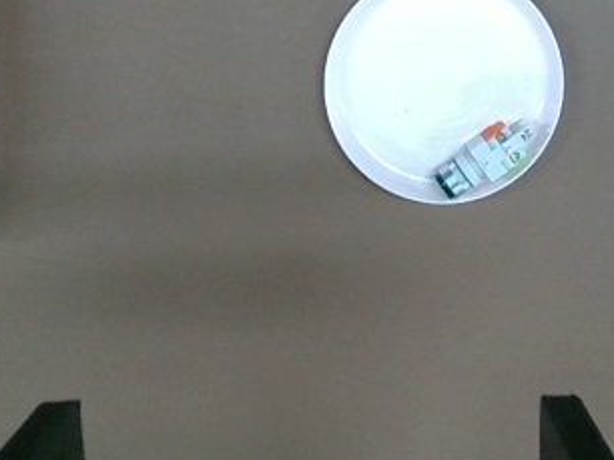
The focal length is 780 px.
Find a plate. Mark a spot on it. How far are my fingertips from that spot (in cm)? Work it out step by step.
Where the fingertips would meet: at (312, 412), depth ≈ 16.4 cm
Plate: at (446, 51), depth ≈ 61.5 cm
Ahead = object depth - fingertip depth = 61.5 - 16.4 = 45.1 cm
Right of the fingertips ≈ 7.6 cm
Down from the fingertips ≈ -12.2 cm
Distance = √(ahead² + right² + down²) = √(45.1² + 7.6² + (-12.2)²) = 47.3 cm
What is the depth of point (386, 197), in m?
0.634
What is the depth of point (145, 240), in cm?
64.7
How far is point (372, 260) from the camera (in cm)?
64.1
